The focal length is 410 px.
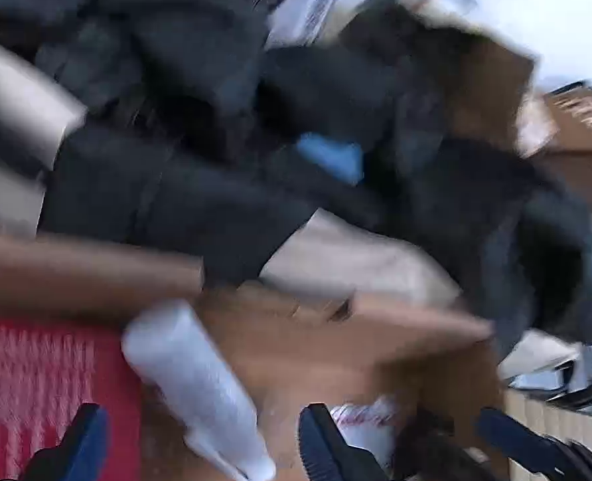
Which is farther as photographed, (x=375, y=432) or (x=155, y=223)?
(x=155, y=223)

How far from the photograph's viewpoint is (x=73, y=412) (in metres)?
0.115

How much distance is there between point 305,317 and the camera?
0.558 ft

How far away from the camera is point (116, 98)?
0.858 feet

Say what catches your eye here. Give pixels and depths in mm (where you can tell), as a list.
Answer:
- open box (46, 270): 111 mm
- white bottle (198, 396)

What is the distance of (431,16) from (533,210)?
0.314 meters

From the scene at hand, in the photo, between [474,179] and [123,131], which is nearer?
[123,131]

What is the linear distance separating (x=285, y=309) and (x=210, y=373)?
0.147ft

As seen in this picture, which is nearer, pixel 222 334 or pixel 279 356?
pixel 222 334

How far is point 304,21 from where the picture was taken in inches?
20.81

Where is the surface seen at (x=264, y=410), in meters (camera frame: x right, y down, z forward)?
(-0.014, 0.085, 0.194)

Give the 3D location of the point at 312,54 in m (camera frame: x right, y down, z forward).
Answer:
(0.028, -0.213, 0.437)

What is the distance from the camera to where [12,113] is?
22.1 centimetres

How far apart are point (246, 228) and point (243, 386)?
0.352ft

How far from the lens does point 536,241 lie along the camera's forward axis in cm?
27.9

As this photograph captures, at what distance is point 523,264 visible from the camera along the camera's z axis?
299 millimetres

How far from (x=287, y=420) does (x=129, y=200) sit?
166mm

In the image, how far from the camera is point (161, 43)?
239mm
